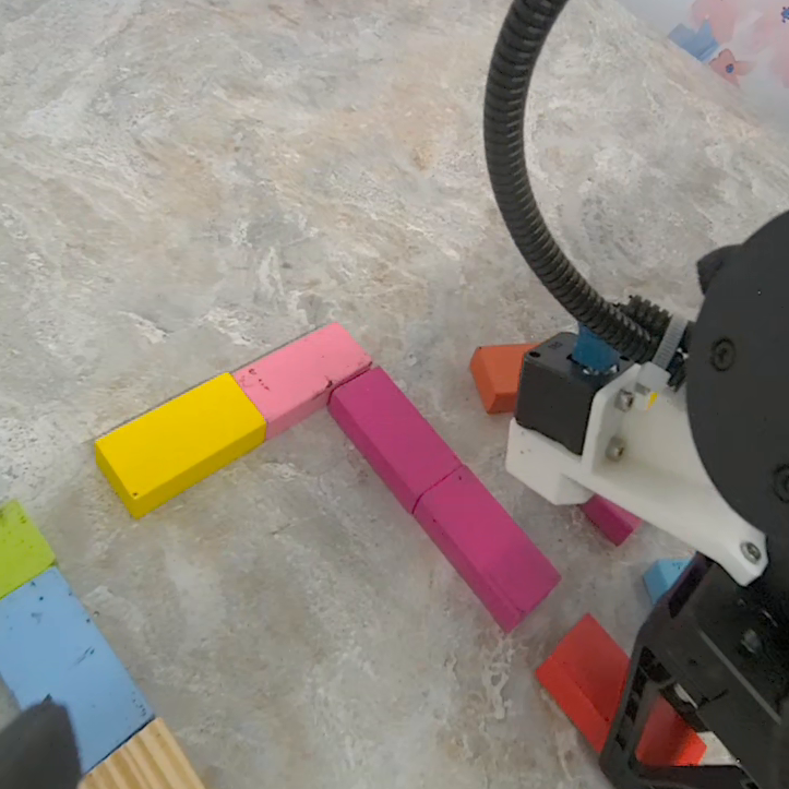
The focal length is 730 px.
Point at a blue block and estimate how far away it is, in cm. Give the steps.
Position in the image: (60, 650)
Opposite edges: (10, 595), (115, 750)
Span in pixels = √((115 − 10)² + (750 − 595)²) = 187 px
Real span ≈ 5.7 cm
Depth = focal length × real span / span in pixels = 730 × 5.7 / 187 = 22.3 cm
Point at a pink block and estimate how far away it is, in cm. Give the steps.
Position in the image: (301, 374)
Opposite edges: (254, 404), (360, 348)
Span in pixels = √((360 − 254)² + (404 − 348)²) = 120 px
Real span ≈ 5.4 cm
Depth = focal length × real span / span in pixels = 730 × 5.4 / 120 = 32.9 cm
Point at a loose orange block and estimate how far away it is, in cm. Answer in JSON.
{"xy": [494, 374], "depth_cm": 34.9}
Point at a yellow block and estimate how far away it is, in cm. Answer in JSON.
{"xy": [179, 443], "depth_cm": 28.3}
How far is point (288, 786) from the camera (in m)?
0.23
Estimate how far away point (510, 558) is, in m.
0.29
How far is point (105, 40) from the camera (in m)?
0.45
